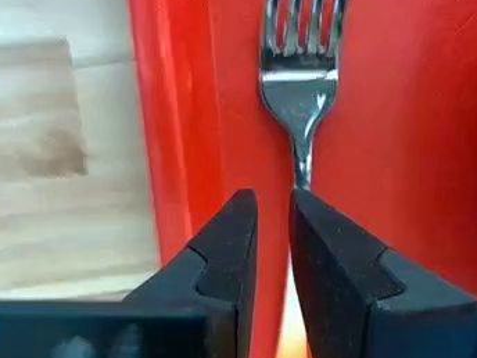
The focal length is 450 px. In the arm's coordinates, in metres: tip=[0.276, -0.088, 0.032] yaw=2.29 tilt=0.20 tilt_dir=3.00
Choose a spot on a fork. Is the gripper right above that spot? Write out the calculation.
Fork: at (298, 65)
Spot straight below the gripper: (247, 161)
Offset right in the picture ≈ 0.016 m
Offset up in the picture ≈ 0.033 m
Picture right, in the arm's axes = (cos(yaw), sin(yaw)) = (cos(2.29), sin(2.29)) = (-0.659, 0.752)
Picture up, in the arm's axes = (-sin(yaw), cos(yaw)) = (-0.752, -0.659)
Move = offset right · picture right + offset up · picture up = 0.016 · (-0.659, 0.752) + 0.033 · (-0.752, -0.659) = (-0.035, -0.010) m
Goal = tip + move = (0.276, -0.088) + (-0.035, -0.010) = (0.241, -0.098) m
Distance to move = √((-0.035)² + (-0.010)²) = 0.036 m
Lined up (within 0.02 m)? 0.036 ≥ 0.02, so no
